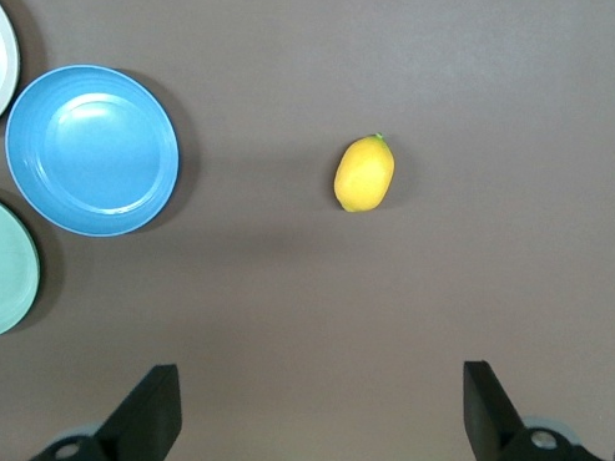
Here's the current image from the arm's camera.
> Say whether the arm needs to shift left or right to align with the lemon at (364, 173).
right
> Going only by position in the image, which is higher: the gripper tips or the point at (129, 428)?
the gripper tips
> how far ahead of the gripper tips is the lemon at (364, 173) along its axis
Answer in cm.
36.0
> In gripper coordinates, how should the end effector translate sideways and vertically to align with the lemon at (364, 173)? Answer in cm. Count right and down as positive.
[2.5, -4.0]
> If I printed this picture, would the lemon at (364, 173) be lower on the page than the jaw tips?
no
